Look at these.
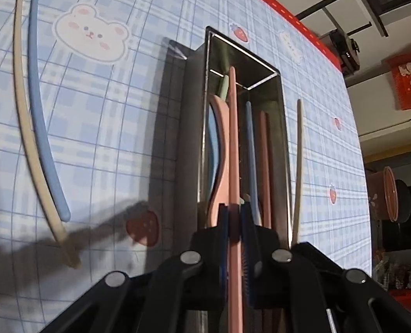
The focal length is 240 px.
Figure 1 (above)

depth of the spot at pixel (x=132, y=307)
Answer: 65 millimeters
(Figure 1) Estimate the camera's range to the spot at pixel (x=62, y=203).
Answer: 125 millimeters
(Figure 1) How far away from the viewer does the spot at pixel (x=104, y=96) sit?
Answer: 154 millimeters
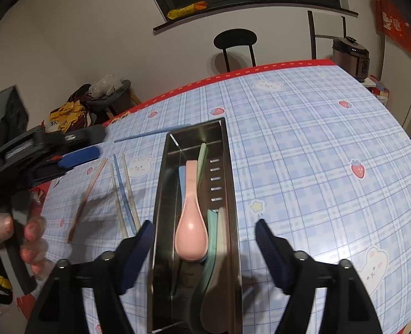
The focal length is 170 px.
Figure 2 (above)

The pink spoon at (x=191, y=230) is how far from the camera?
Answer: 184 millimeters
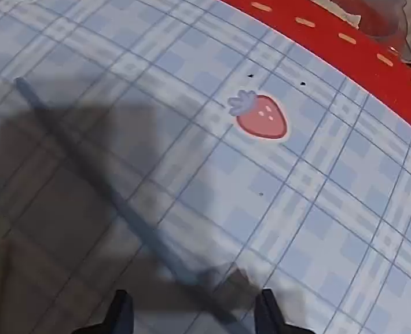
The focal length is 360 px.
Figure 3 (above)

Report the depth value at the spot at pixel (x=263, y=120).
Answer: 170 millimeters
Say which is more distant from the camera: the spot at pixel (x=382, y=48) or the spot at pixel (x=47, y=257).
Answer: The spot at pixel (x=382, y=48)
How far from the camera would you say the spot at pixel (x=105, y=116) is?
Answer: 161 millimeters
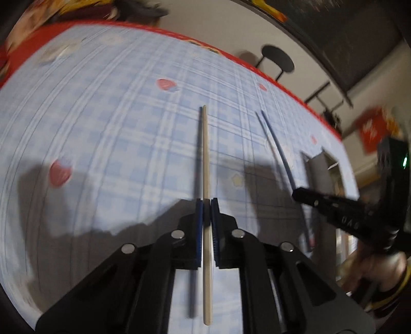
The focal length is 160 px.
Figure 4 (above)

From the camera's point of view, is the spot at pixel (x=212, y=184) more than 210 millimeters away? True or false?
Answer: False
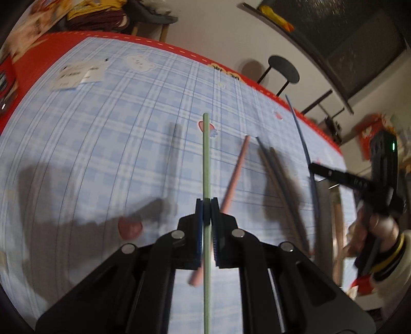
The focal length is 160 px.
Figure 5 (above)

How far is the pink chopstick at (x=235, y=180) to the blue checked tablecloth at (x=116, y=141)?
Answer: 154 millimeters
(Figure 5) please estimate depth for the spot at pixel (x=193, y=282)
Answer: 130 millimeters
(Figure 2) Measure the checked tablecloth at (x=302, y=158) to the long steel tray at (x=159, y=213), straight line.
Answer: 203 millimeters
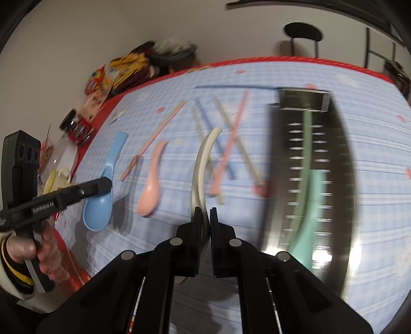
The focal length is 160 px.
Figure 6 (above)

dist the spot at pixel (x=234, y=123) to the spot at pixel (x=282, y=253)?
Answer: 226 millimeters
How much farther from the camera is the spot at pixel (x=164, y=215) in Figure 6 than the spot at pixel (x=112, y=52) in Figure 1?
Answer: 55 millimeters
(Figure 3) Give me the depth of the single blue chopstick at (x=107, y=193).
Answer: 148 millimeters
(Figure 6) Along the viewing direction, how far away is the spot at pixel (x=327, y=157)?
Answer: 168 millimeters
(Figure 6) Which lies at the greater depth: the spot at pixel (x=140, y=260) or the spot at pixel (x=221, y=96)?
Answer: The spot at pixel (x=221, y=96)
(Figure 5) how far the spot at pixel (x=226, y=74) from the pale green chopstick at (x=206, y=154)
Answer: 265 millimeters
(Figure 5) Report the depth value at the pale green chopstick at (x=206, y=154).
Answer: 145 millimeters
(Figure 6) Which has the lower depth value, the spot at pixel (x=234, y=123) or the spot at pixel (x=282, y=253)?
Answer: The spot at pixel (x=282, y=253)
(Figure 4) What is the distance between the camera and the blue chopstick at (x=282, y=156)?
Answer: 220 millimeters
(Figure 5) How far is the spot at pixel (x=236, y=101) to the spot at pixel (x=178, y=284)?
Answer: 304 millimeters
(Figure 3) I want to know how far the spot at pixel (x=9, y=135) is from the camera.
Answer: 152 millimeters
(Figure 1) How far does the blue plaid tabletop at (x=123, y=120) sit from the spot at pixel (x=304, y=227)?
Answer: 233 millimeters
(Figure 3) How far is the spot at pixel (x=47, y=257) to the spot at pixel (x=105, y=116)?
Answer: 69 millimeters
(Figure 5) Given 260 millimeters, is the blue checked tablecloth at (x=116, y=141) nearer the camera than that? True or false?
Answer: True
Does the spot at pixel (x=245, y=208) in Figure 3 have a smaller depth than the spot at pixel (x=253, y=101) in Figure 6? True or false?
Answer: True
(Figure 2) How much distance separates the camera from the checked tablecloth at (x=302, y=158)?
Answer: 213 millimeters
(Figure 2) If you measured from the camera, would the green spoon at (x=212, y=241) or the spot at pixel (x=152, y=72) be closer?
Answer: The green spoon at (x=212, y=241)
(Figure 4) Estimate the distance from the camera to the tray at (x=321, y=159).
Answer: 230 millimeters
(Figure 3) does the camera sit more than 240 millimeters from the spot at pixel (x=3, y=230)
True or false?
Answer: False
